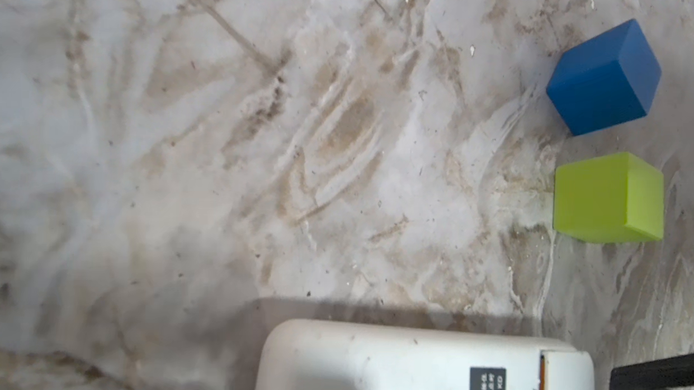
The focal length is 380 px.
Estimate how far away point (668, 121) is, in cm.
24.0
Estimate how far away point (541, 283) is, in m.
0.169
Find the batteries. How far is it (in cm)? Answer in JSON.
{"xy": [543, 389], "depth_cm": 13.5}
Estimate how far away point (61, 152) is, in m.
0.090
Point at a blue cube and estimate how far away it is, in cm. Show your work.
Pixel: (604, 76)
Endpoints: (584, 41), (625, 122)
Size in the image = √((625 - 584)² + (122 - 41)²) = 91 px
Actual size ≈ 4.0 cm
Depth = focal length · actual size / size in the image = 380 · 4.0 / 91 = 16.7 cm
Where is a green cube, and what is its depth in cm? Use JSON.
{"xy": [606, 198], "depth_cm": 15.8}
